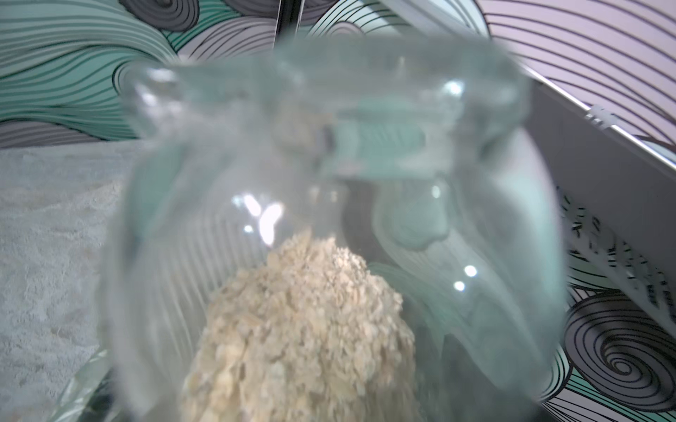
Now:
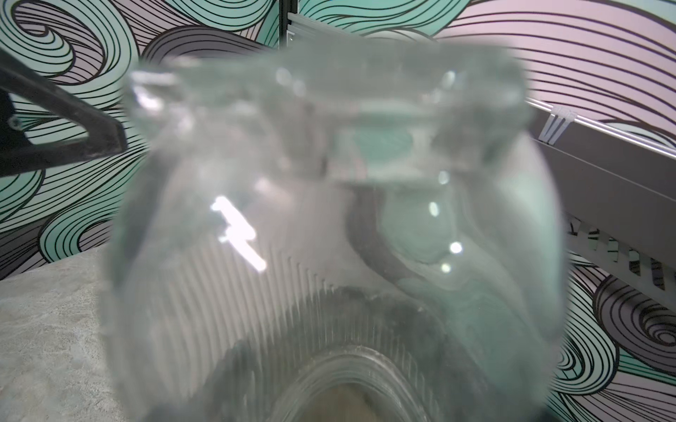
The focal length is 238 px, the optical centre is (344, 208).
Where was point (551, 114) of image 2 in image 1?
[588, 114]
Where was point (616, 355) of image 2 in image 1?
[568, 374]
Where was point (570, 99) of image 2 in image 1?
[607, 104]
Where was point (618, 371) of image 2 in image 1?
[565, 389]
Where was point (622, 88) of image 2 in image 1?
[670, 104]
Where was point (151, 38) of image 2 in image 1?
out of view
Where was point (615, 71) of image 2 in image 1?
[669, 82]
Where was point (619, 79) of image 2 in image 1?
[671, 92]
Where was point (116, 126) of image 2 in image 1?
moved
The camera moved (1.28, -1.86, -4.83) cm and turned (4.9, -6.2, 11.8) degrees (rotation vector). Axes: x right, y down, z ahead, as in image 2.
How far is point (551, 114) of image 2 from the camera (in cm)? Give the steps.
Match in image 1: (588, 114)
Lens distortion: small
Corrected for the turn = (588, 114) rotated by (-4.9, 6.2, -11.8) degrees = (610, 73)
Parallax in x = 610 − 551 = 59 px
Pixels from centre = 610 − 344 = 266 px
Depth = (focal length × move right − pixels from centre × move ahead) / parallax = (238 × 1.28 − 266 × (-4.83)) / 59 = (304.64 − (-1284.78)) / 59 = 1589.42 / 59 = 26.9 cm
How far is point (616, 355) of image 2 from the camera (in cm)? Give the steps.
Match in image 1: (568, 374)
Lens distortion: small, but non-square pixels can throw off triangulation
Estimated depth ≈ 32.5 cm
